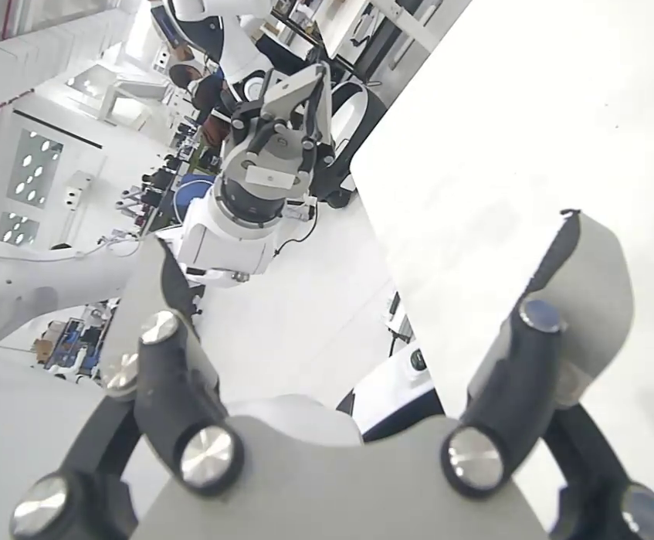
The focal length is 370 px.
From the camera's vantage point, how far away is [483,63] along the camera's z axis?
42.2cm

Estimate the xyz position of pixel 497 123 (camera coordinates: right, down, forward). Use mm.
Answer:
(204, -173, 374)

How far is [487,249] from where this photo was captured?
0.34m

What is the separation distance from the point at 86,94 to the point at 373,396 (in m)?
6.05

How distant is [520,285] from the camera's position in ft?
0.99

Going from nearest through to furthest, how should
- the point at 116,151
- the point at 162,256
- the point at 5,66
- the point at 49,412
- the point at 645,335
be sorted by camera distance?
1. the point at 162,256
2. the point at 645,335
3. the point at 49,412
4. the point at 5,66
5. the point at 116,151

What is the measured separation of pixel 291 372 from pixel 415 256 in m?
1.83

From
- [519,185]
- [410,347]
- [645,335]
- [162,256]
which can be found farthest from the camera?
[410,347]

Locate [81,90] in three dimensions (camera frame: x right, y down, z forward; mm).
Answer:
(-3464, -2591, 4865)

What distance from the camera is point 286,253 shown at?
9.057 feet

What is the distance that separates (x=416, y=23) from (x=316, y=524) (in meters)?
1.72

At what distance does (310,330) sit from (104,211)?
4.53 m

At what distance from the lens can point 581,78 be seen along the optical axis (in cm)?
29.8

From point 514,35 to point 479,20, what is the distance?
0.10 m

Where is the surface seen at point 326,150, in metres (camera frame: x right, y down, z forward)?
(0.003, -0.098, 0.270)

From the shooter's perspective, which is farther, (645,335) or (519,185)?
(519,185)

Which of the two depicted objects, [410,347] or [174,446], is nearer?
[174,446]

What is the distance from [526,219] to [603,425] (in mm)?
170

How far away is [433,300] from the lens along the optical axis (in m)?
0.38

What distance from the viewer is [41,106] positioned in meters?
4.65

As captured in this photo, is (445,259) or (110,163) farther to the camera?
(110,163)

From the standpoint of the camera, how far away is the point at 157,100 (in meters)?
4.94

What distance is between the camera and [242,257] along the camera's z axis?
0.38m
